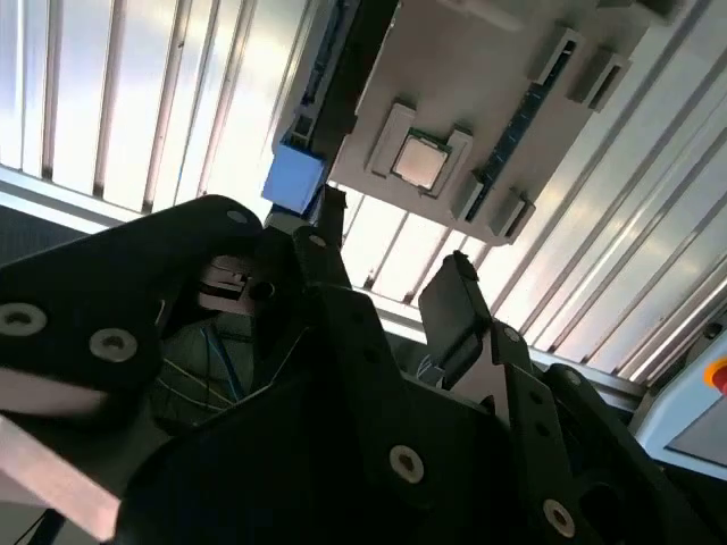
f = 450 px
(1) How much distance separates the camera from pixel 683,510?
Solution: 8.9cm
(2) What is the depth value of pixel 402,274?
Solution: 40.7cm
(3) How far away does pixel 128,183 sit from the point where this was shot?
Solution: 36.3cm
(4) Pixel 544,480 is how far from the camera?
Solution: 7.6cm
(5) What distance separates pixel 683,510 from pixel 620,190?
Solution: 33.2cm
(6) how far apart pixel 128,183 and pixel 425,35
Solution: 25.5cm
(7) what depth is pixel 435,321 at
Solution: 14.4cm
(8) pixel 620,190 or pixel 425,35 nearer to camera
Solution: pixel 425,35
